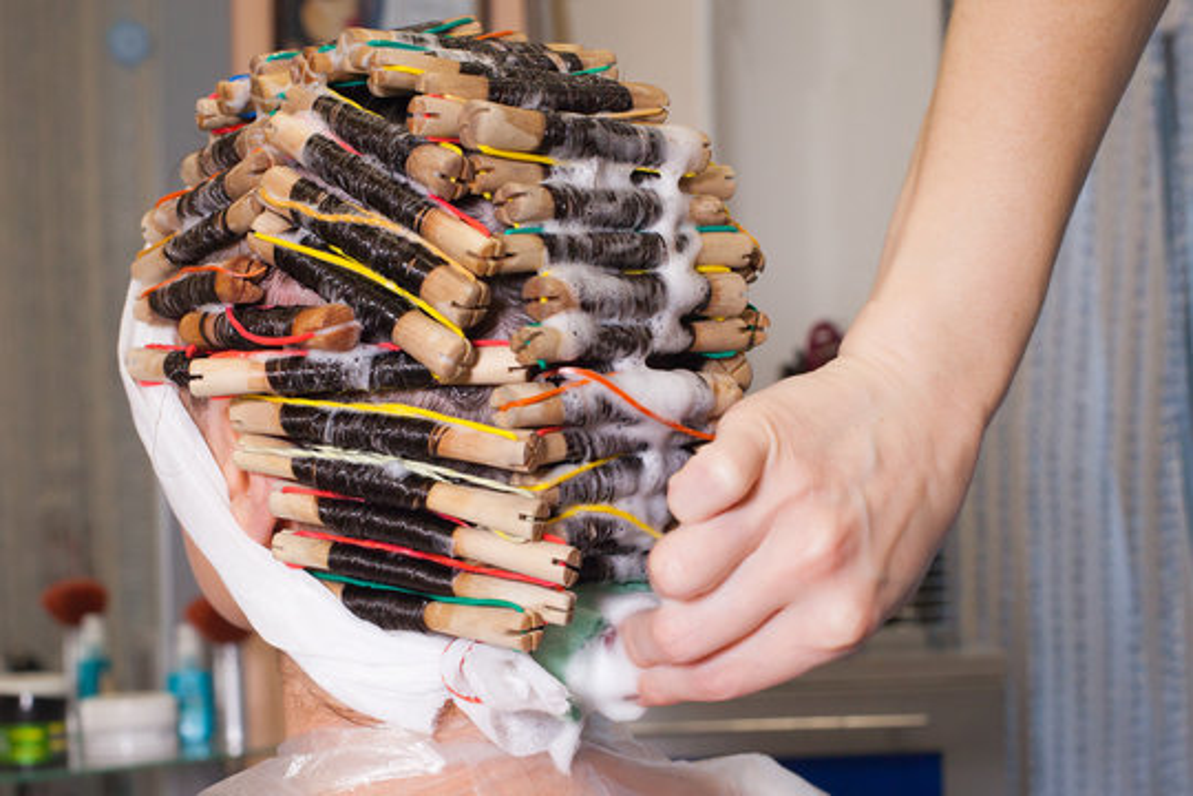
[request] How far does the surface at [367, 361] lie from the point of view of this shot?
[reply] 3.0 feet
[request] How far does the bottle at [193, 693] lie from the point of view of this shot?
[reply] 5.7 feet
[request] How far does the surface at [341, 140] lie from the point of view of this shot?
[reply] 3.0 feet
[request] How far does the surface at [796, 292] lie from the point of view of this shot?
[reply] 7.5 feet
